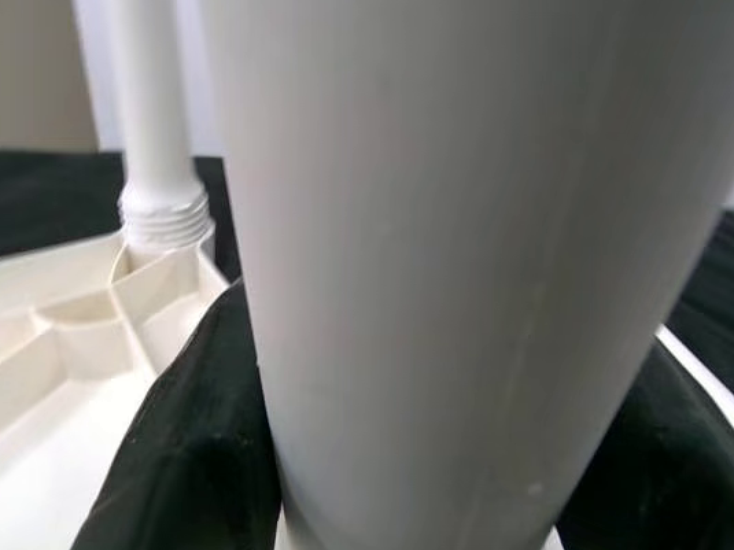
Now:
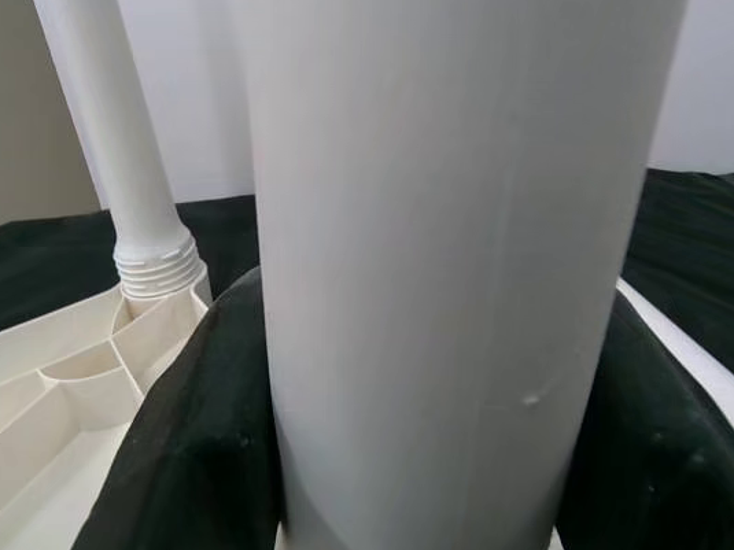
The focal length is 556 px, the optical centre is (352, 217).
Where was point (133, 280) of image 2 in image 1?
[139, 229]
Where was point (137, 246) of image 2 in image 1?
[148, 194]
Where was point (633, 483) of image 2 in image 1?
on the gripper
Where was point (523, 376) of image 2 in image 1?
out of view
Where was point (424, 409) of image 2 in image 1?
out of view
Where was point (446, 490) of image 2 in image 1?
out of view
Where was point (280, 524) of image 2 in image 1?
on the gripper
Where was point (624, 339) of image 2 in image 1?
on the gripper
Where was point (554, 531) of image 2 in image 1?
on the gripper
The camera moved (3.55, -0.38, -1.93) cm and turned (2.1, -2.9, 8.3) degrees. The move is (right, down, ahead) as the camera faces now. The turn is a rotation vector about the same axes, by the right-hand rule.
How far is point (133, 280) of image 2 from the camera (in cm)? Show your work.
Match in image 1: (139, 229)
Lens distortion: small
With the camera's turn undone = (139, 229) rotated by (-2.1, 2.9, -8.3) degrees = (175, 277)
Shift in x = 175 - 133 = 42 px
Pixels from centre = 175 - 352 = -177 px
Depth = (focal length * move right - pixels from centre * move ahead) / shift = (556 * 3.55 - (-177) * (-1.93)) / 42 = (1973.8 - 341.61) / 42 = 1632.19 / 42 = 38.9 cm
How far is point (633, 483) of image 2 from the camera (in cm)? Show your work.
Match in image 1: it moves with the camera, so can't triangulate
Estimated depth ≈ 5.7 cm
